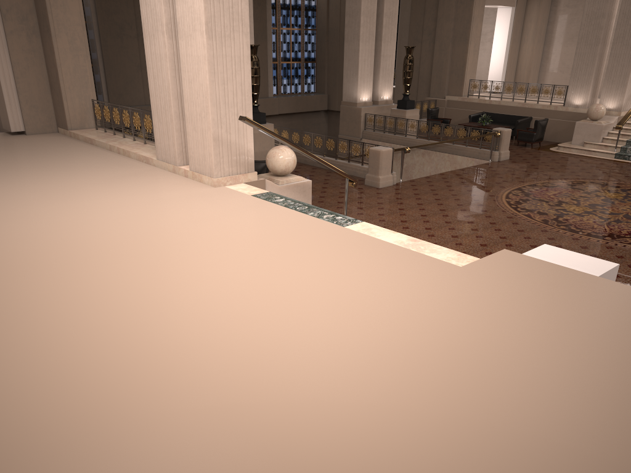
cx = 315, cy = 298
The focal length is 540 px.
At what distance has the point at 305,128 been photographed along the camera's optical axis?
84.0 feet

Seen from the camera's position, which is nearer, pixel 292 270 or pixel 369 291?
pixel 369 291

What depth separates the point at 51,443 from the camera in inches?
110

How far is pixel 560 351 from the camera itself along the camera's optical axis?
3703 millimetres

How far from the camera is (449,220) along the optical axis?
971cm

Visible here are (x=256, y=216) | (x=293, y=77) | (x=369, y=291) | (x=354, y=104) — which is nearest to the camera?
(x=369, y=291)

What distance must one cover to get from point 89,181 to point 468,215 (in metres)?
6.45

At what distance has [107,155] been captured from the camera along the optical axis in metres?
9.75

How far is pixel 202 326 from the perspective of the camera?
3.96m

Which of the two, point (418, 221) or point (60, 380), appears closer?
point (60, 380)

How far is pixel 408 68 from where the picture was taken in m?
16.9

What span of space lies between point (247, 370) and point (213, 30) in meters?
5.32

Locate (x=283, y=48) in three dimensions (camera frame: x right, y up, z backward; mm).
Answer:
(-1390, 10950, -23782)

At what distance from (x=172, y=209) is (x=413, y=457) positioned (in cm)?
495

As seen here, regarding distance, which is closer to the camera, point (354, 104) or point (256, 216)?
point (256, 216)

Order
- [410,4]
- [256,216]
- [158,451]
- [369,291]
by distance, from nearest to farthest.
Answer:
[158,451]
[369,291]
[256,216]
[410,4]

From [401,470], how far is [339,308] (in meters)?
1.79

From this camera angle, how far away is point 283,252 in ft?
17.6

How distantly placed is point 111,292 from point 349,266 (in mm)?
2096

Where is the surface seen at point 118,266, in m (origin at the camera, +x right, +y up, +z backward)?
(-1.81, 0.29, -4.97)

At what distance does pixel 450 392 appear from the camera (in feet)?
10.6

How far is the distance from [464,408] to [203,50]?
595cm

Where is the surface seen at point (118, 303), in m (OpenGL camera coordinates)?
(-1.56, -0.04, -4.28)
